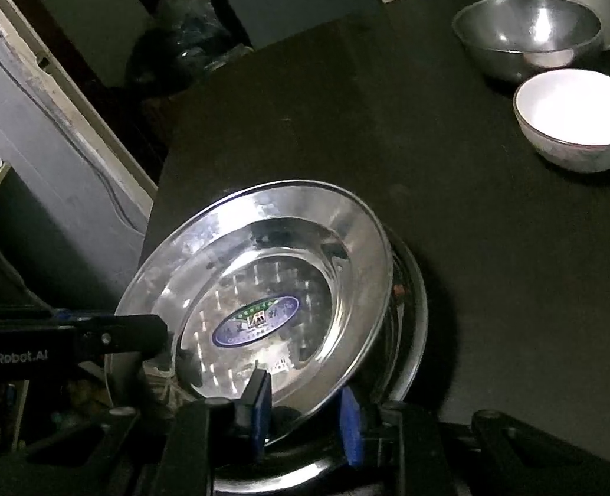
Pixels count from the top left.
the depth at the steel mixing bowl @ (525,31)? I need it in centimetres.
Somewhere near 31.1 cm.

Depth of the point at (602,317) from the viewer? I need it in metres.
About 0.174 m.

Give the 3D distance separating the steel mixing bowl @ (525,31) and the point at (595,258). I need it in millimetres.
Roughly 230 mm in a straight line.

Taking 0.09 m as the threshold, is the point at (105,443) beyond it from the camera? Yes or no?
No

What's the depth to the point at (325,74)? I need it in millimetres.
Estimated at 440 mm.

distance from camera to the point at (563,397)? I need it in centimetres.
Roughly 16.0 cm from the viewpoint.

